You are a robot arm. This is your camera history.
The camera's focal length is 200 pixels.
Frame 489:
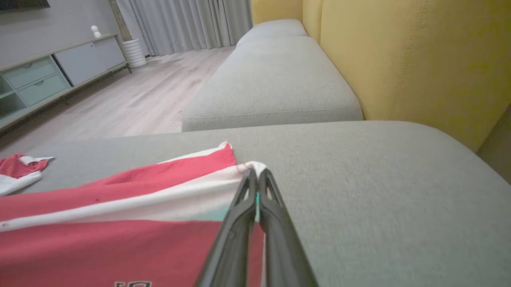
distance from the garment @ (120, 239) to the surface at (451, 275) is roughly 33.1 cm
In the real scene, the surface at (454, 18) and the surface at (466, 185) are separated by 33.2 cm, point to point.
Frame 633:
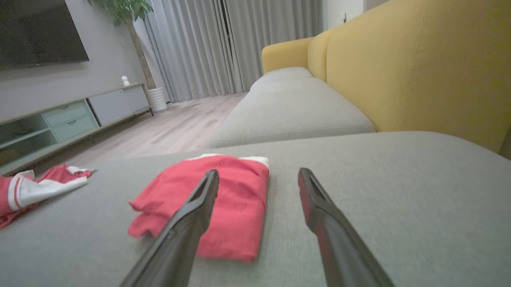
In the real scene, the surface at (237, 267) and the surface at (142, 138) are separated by 225.0 cm, point to point.
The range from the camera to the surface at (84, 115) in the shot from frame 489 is 172.1 cm.
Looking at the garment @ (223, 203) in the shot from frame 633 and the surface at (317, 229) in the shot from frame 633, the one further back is the garment @ (223, 203) in the shot from frame 633.
